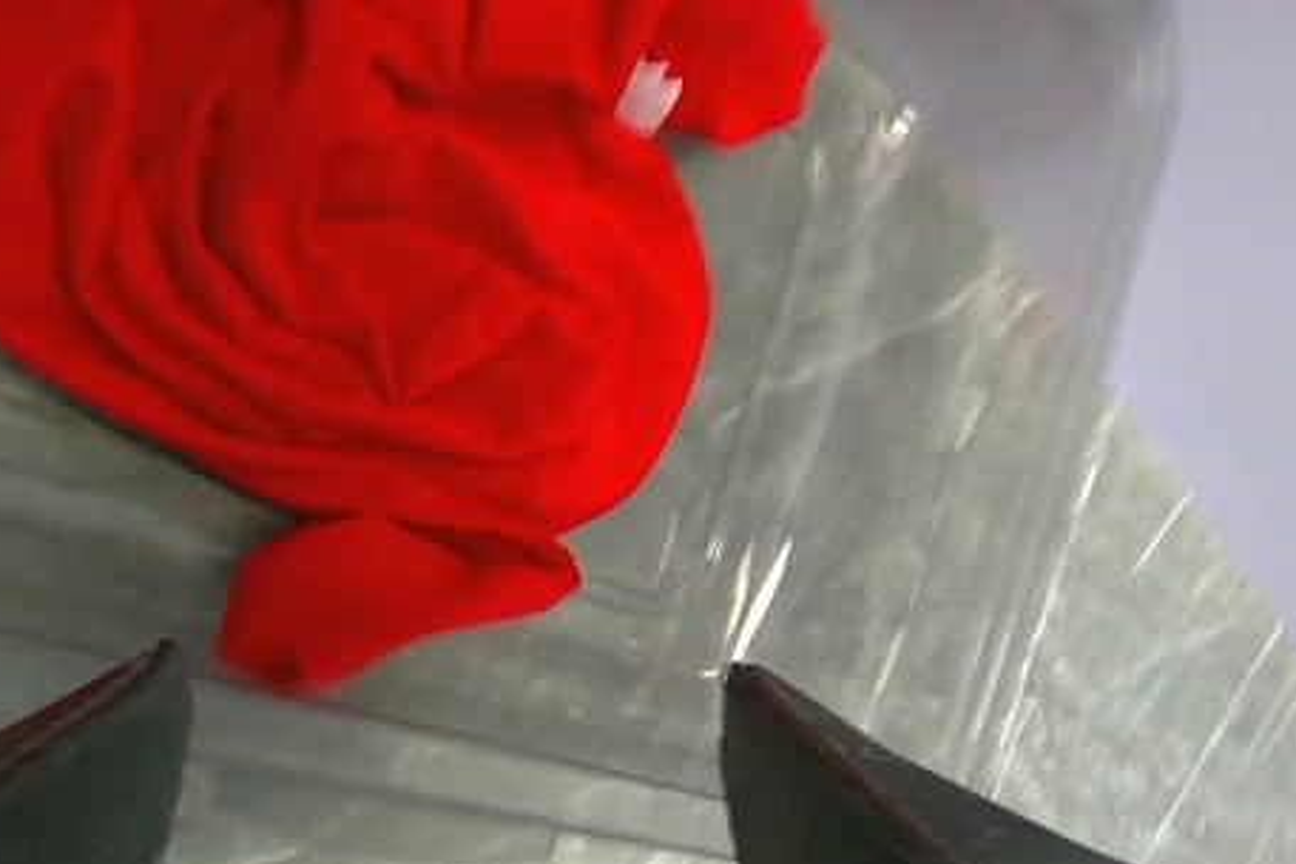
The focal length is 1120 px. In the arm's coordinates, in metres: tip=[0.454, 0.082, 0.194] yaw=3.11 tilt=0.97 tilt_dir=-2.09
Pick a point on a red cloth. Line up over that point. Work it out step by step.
Red cloth: pixel (257, 146)
Spot straight below the gripper: (115, 578)
Error right in the image ≈ 0.017 m
Error up in the image ≈ 0.101 m
Image right, in the arm's axes = (cos(yaw), sin(yaw)) = (cos(3.11), sin(3.11)) = (-1.000, 0.032)
Image up, in the arm's axes = (-sin(yaw), cos(yaw)) = (-0.032, -1.000)
Move = error right × image right + error up × image up = 0.017 × (-1.000, 0.032) + 0.101 × (-0.032, -1.000) = (-0.020, -0.100) m
Goal = tip + move = (0.454, 0.082) + (-0.020, -0.100) = (0.434, -0.018) m
Distance to move = √((-0.020)² + (-0.100)²) = 0.102 m
Lined up already (within 0.02 m)? 0.102 ≥ 0.02, so no
